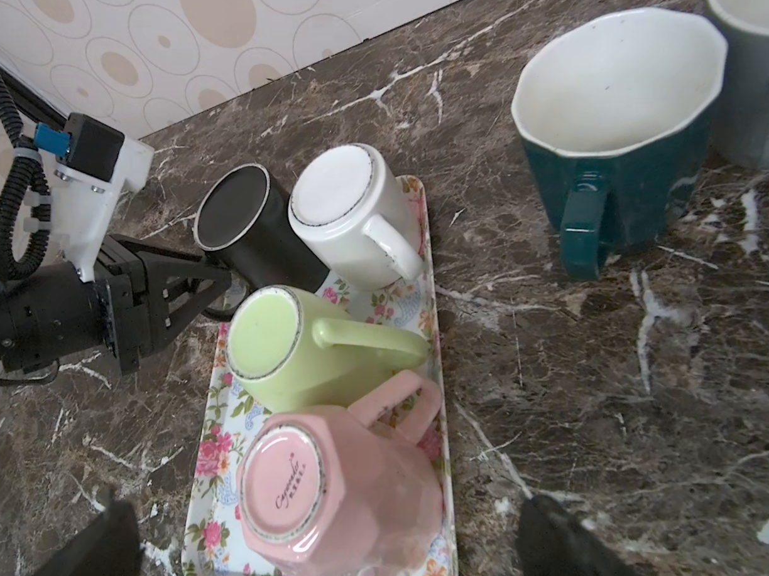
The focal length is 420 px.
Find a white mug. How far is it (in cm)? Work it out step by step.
Position in the image: (351, 216)
Endpoints: (319, 155), (385, 285)
Apparent size = sqrt((385 - 319)^2 + (285 - 155)^2) = 146 px
Physical size: about 10.7 cm
Distance = focal length * physical size / apparent size = 420 * 10.7 / 146 = 30.8 cm
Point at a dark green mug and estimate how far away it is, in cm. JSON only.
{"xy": [619, 88], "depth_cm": 23.7}
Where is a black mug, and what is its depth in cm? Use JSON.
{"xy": [242, 224], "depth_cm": 31.8}
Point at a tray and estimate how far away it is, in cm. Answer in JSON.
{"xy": [221, 567], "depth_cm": 31.5}
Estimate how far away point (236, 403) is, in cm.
37.7
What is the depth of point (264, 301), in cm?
26.1
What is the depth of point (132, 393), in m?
0.463
